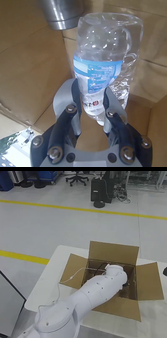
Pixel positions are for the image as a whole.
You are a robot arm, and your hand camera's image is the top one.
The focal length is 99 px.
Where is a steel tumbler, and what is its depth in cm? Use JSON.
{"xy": [61, 2], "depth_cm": 10.3}
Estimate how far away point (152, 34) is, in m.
0.13
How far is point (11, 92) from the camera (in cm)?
13.6
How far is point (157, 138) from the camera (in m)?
0.16
